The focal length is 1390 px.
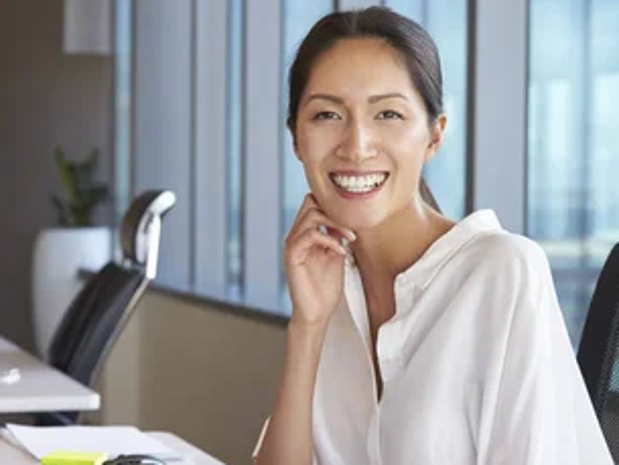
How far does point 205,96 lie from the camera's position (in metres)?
7.00

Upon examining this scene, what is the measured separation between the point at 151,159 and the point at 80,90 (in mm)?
2129

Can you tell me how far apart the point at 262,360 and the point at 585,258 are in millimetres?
2084

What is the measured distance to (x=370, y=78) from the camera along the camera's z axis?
5.70 feet

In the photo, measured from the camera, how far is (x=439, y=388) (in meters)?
1.62

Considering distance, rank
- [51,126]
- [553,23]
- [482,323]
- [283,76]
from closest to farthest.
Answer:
[482,323]
[553,23]
[283,76]
[51,126]

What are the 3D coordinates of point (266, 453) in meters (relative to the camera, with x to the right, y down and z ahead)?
(-0.06, 0.29, 1.81)

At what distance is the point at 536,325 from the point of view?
158 centimetres

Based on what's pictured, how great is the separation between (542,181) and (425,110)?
7.02 feet

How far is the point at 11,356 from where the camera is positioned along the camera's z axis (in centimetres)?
401

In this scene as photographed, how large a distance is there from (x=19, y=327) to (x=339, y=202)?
948cm

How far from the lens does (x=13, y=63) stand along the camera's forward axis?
10938 millimetres

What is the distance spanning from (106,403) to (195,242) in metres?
1.22

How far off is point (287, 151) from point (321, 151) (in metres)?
3.96

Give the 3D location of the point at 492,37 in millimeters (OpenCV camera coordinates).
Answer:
(524, -560, 4057)

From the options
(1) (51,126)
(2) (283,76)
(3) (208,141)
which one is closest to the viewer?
(2) (283,76)

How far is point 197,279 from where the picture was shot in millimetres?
7206

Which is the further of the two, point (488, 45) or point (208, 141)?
point (208, 141)

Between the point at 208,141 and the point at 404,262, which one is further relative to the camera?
the point at 208,141

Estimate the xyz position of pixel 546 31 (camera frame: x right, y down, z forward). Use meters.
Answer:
(0.64, -0.54, 3.81)

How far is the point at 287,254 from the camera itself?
1826 mm

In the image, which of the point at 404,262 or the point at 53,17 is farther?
the point at 53,17

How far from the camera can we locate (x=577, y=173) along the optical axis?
361 cm
